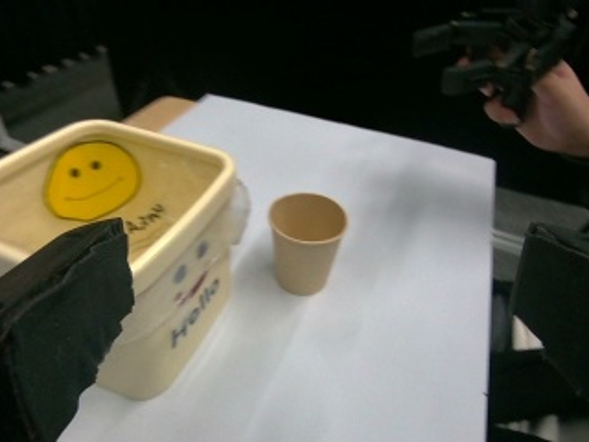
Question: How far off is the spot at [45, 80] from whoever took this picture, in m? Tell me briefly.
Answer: In camera coordinates, the spot at [45, 80] has a depth of 2.266 m.

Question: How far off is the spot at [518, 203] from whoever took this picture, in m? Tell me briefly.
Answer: In camera coordinates, the spot at [518, 203] has a depth of 1.612 m.

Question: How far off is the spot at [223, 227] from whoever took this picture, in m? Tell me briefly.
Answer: In camera coordinates, the spot at [223, 227] has a depth of 0.316 m.

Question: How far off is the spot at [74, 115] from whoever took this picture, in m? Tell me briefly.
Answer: In camera coordinates, the spot at [74, 115] has a depth of 1.974 m.

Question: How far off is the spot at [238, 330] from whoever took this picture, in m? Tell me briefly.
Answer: In camera coordinates, the spot at [238, 330] has a depth of 0.365 m.

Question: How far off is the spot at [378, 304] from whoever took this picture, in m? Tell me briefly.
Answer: In camera coordinates, the spot at [378, 304] has a depth of 0.397 m.

